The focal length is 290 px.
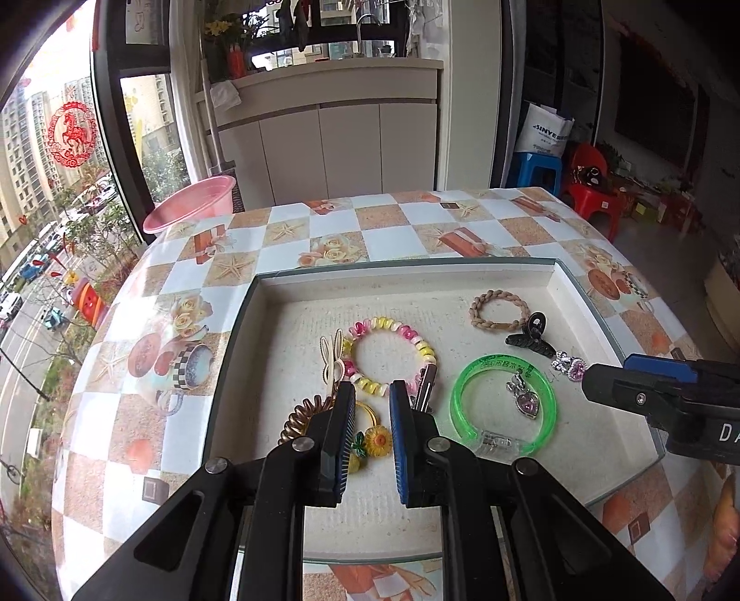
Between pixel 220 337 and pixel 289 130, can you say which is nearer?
pixel 220 337

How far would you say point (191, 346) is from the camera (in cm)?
22.0

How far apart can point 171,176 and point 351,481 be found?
1.550 meters

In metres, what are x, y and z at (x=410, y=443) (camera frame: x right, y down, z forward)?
(0.011, 0.039, 0.081)

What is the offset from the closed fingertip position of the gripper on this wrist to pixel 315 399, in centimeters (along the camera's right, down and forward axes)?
(-3.6, 1.8, 4.2)

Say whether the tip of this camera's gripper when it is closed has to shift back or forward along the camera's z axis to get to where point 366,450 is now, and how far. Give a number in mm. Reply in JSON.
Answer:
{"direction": "forward", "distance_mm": 23}

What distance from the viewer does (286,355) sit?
0.701 feet

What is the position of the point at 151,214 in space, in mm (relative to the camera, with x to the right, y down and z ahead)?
(-853, -392, 800)

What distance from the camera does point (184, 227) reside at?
37.8cm

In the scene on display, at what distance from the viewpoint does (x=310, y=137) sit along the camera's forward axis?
1154 mm

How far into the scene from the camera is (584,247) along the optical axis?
0.306m

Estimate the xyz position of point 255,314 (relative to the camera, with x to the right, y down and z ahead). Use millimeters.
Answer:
(-97, -1, 220)

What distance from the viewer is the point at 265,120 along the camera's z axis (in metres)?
1.037

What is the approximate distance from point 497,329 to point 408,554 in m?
0.176

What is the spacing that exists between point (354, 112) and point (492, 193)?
103.7 centimetres

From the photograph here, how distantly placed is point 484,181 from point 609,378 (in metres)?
1.498

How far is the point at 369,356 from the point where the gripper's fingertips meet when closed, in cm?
7.8

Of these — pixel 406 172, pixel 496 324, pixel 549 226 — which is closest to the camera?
pixel 496 324

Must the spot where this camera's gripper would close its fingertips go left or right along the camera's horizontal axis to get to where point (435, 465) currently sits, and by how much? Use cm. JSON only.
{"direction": "right", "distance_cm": 1.8}

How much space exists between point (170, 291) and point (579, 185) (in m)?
1.962

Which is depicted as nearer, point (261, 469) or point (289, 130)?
point (261, 469)

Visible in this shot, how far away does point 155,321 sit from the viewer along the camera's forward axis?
23.6 centimetres

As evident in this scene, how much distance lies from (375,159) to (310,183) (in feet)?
1.170

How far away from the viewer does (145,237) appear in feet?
2.811

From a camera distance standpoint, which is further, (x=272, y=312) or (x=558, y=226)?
(x=558, y=226)

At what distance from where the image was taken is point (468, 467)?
0.222ft

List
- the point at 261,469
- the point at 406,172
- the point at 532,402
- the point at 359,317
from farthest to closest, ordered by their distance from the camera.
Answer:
1. the point at 406,172
2. the point at 359,317
3. the point at 532,402
4. the point at 261,469
